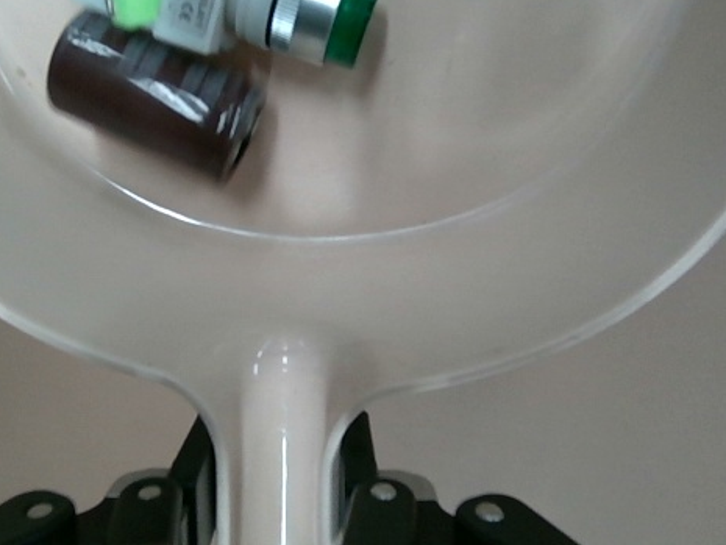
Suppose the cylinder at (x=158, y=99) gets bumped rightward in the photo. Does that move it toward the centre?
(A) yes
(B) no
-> A
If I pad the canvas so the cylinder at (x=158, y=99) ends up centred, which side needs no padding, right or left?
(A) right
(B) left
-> A
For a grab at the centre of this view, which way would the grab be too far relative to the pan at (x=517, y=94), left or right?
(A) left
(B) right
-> A
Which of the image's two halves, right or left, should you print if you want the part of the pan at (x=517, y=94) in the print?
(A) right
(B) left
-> A
